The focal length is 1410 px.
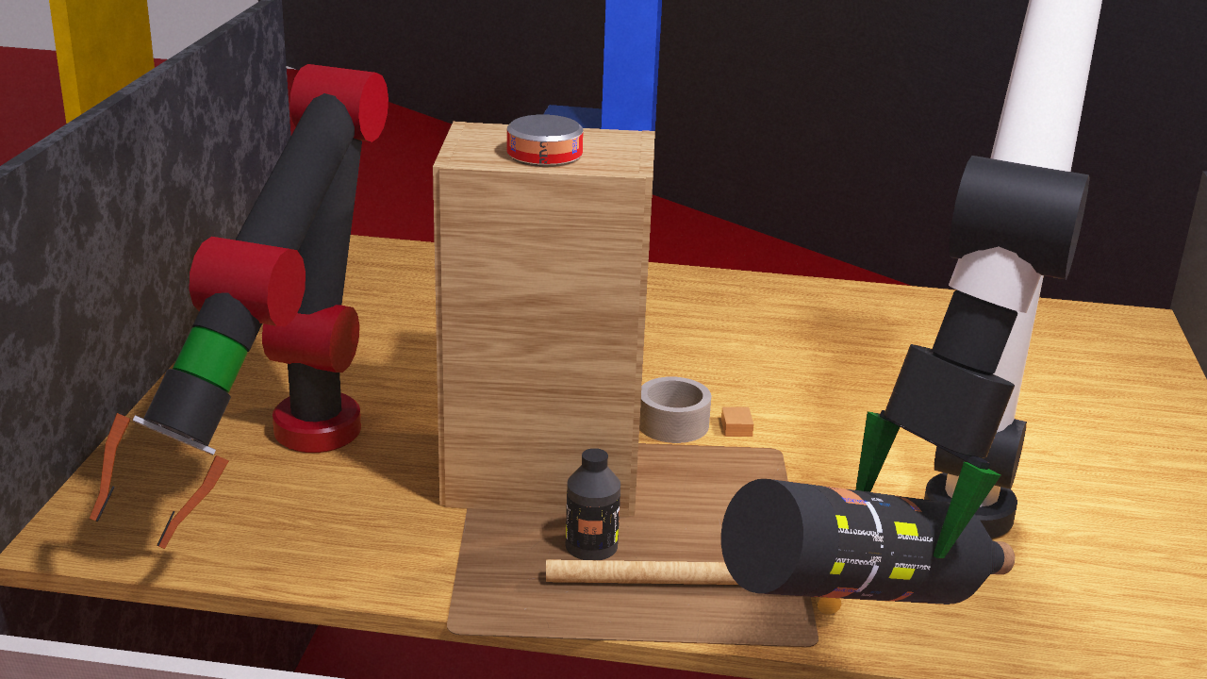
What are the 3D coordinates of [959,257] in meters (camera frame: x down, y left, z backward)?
(-0.066, -0.288, -1.144)

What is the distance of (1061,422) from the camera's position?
78.14 inches

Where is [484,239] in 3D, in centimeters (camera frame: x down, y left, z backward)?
(-11.2, 13.3, -157.5)

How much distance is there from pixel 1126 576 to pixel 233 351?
41.54 inches

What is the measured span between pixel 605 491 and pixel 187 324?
79.8 cm

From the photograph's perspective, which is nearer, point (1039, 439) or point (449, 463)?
point (449, 463)

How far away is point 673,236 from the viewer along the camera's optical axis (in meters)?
4.784

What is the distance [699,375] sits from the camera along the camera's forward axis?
207.0 centimetres

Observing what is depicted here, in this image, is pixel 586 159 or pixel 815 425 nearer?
pixel 586 159

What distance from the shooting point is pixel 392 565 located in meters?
1.630

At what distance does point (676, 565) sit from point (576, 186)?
0.442 m

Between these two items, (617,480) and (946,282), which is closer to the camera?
(617,480)

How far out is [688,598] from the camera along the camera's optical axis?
1592 millimetres

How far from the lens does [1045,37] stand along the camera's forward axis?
1251mm

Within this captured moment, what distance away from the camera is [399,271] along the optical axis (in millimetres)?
2363

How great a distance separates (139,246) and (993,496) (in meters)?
1.157

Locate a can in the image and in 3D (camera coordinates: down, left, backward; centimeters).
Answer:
(544, 140), at (-21.6, 6.4, -153.8)

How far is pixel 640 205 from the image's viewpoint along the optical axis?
5.079ft
